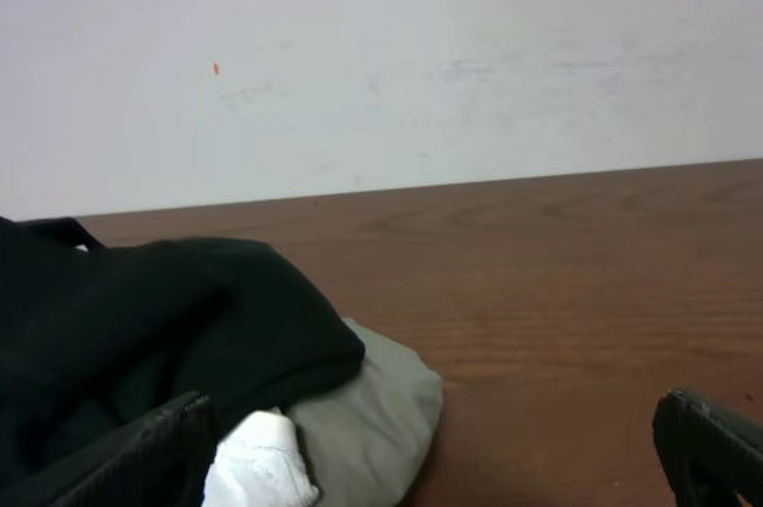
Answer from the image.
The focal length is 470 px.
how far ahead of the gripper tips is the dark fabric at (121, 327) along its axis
3.0 in
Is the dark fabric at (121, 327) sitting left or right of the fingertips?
Left
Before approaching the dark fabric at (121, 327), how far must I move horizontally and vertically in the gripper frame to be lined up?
Left: 4.8 in; down: 1.3 in
